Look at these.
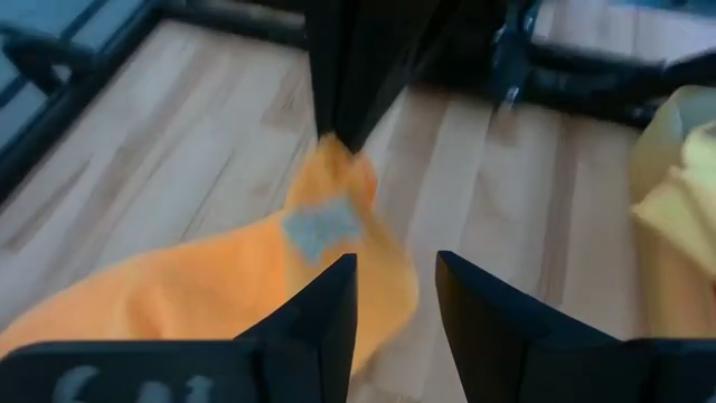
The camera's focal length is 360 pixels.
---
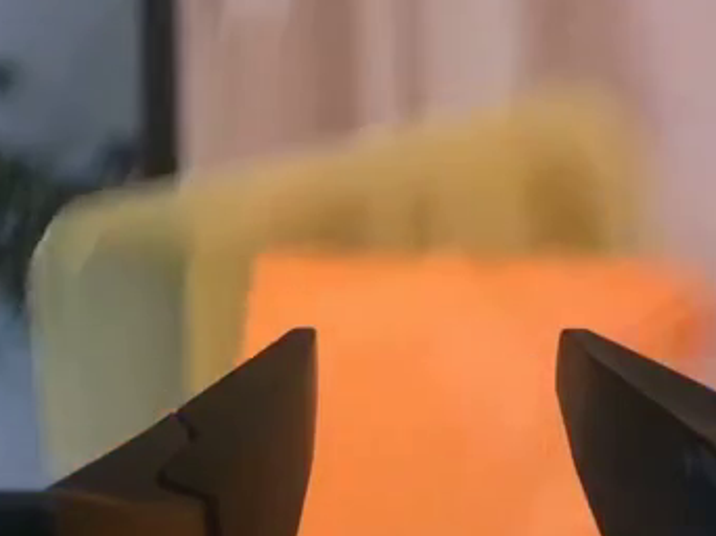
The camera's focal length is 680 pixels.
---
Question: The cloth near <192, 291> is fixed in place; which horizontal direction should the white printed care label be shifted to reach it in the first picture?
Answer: left

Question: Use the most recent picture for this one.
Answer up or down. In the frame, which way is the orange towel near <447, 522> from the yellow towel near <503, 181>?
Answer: down

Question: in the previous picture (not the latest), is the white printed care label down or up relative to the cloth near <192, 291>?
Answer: up

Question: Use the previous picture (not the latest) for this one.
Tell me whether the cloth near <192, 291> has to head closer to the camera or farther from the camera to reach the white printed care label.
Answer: closer

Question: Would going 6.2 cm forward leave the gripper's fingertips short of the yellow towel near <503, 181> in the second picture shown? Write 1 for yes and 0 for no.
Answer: 1

